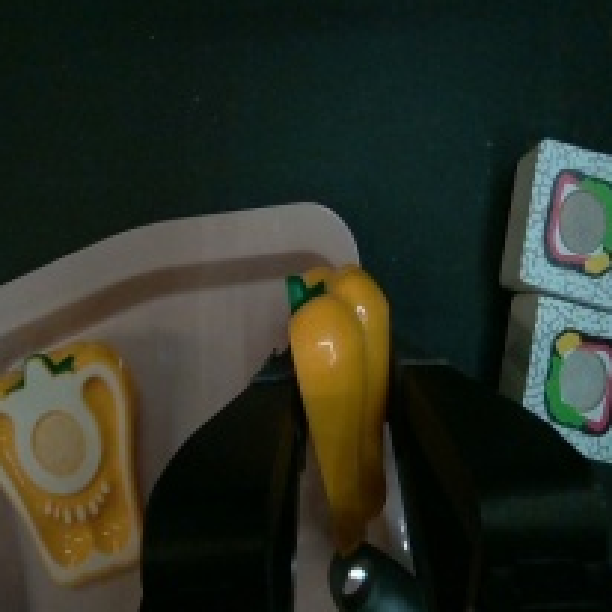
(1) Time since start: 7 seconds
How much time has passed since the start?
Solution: 7 seconds
(2) What's the camera's distance to the spot at 343,75? Measure in m.
Solution: 0.179
(3) How far back from the lens is the pink tray at 179,268? Measure in m.
Solution: 0.166
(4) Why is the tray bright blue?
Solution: The tray isn't blue; it's pale pink.
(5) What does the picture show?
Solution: A black gripper holds a yellow-orange toy pepper half over a pale pink tray, with another pepper half in the tray and two toy sushi pieces on the dark surface to the right.
(6) Can you tell how far the spot at 256,265 is from the camera? Measure in m.
Solution: 0.169
